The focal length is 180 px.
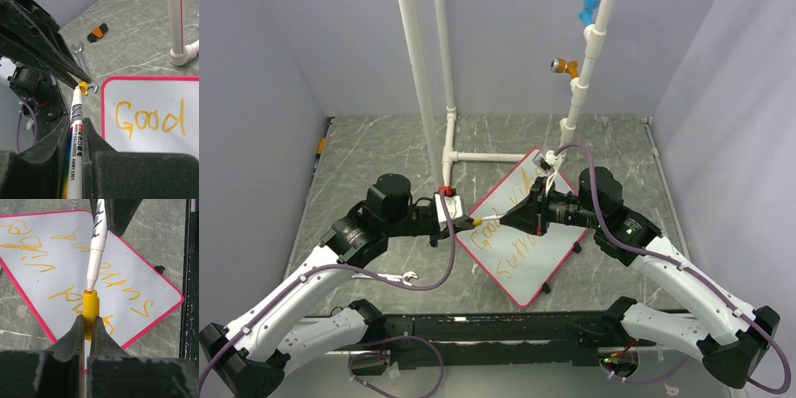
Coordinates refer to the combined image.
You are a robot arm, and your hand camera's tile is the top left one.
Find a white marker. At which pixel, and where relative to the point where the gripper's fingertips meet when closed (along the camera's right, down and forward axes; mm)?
(75,137), offset (4, 6, -36)

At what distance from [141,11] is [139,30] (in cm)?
7.5

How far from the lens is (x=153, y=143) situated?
0.933ft

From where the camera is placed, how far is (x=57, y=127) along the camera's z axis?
11.2 centimetres

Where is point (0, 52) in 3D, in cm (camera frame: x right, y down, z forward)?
(-9.5, -4.6, 16.4)

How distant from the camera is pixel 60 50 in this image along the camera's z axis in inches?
8.15

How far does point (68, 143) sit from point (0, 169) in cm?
7.6

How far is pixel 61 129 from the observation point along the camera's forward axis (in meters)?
0.11

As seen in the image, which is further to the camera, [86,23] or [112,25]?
[86,23]

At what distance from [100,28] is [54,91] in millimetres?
258

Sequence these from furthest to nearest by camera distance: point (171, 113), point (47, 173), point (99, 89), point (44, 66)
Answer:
point (99, 89) > point (171, 113) > point (44, 66) > point (47, 173)

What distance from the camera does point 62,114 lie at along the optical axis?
522 mm

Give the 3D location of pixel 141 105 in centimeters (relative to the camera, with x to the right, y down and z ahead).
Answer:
(6.4, 0.8, 28.2)

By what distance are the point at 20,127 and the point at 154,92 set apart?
463 millimetres

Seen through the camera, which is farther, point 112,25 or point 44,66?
point 112,25

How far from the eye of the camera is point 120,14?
0.60m

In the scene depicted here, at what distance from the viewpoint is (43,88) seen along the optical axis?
20.74 inches

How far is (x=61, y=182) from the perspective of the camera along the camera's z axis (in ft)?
0.29
